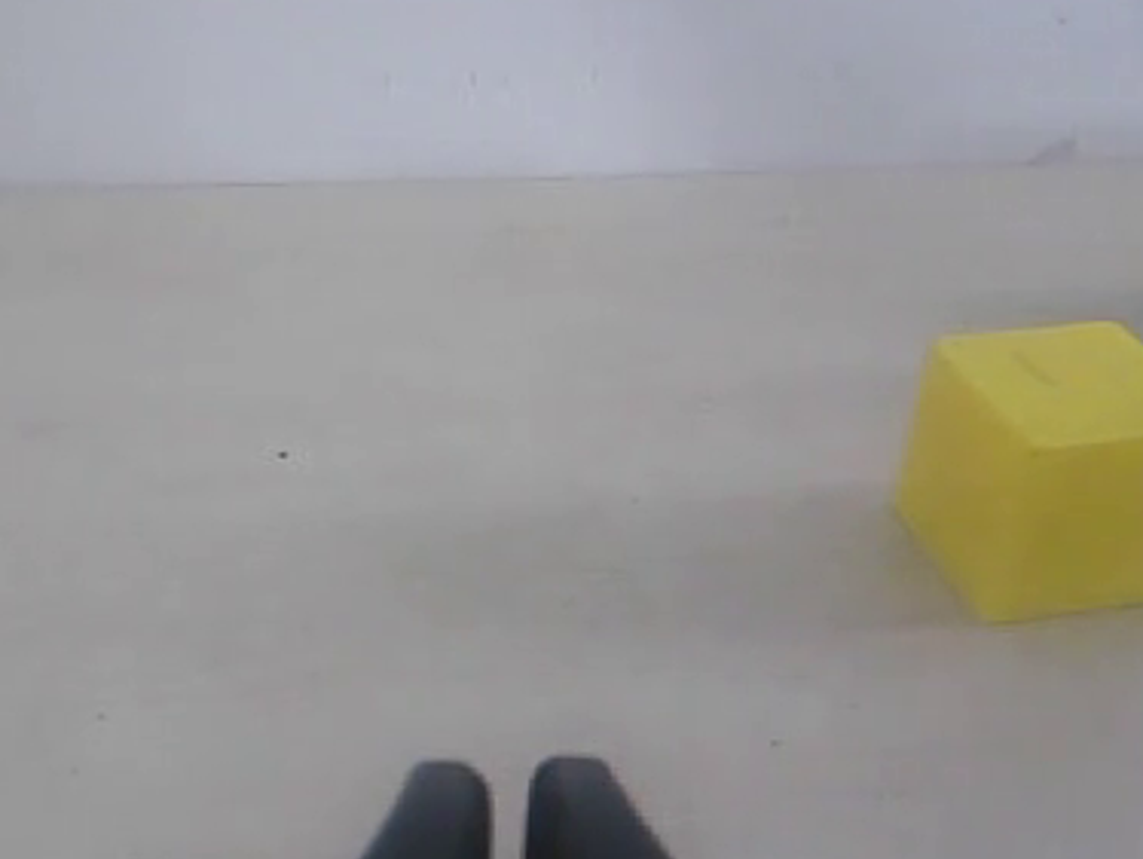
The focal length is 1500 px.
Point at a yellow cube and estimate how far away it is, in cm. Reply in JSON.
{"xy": [1065, 469], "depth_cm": 39.7}
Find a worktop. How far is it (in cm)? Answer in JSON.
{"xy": [13, 533], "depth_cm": 44.4}
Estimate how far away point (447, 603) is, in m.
0.422
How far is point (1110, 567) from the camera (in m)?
0.420
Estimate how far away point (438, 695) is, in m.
0.389
